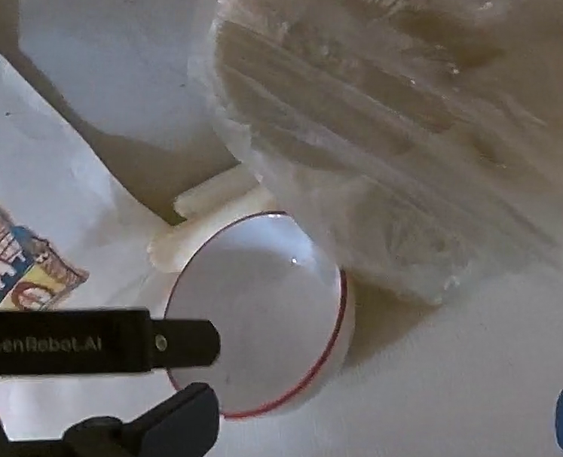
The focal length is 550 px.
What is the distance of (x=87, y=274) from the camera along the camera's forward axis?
30.3cm

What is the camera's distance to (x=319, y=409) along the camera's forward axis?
21.8 centimetres

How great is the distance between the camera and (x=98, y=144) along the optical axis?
254 millimetres

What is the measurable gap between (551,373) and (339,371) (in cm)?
8.6

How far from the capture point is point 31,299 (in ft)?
1.01

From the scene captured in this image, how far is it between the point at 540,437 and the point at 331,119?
12.7cm

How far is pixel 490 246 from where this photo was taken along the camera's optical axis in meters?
0.19

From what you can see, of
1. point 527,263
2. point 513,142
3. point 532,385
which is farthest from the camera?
point 527,263

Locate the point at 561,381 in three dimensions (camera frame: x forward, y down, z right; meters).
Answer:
(0.170, 0.054, 0.097)

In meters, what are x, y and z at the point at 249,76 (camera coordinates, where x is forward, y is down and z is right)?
(0.141, -0.039, -0.009)

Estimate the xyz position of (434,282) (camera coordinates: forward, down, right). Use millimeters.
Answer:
(199, 20, 56)

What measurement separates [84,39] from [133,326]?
0.400 ft

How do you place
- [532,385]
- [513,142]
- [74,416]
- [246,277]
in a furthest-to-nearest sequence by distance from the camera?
[74,416], [246,277], [532,385], [513,142]

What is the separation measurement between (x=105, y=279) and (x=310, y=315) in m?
0.13

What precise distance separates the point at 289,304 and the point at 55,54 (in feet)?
0.50

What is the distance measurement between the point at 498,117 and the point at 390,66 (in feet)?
0.12

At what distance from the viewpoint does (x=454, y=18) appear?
11.3cm

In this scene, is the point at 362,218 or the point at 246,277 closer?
the point at 362,218

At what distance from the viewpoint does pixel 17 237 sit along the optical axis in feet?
0.91

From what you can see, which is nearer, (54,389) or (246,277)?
(246,277)

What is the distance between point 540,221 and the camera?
6.90 inches

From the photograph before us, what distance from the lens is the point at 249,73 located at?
5.51 inches
